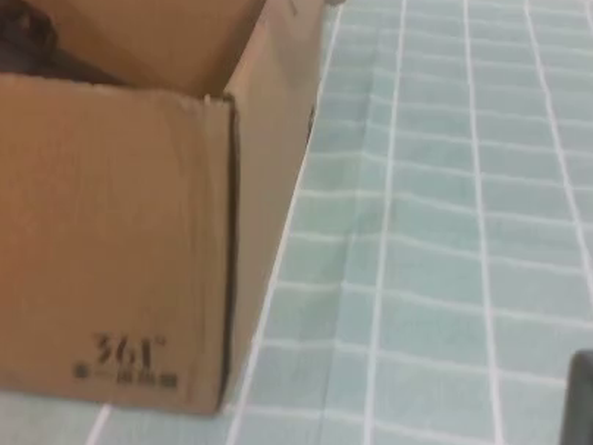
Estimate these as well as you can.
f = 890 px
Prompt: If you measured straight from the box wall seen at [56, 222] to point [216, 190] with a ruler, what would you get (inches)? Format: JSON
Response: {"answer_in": 2.0}

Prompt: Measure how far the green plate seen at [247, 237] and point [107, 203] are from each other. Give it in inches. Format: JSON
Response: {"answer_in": null}

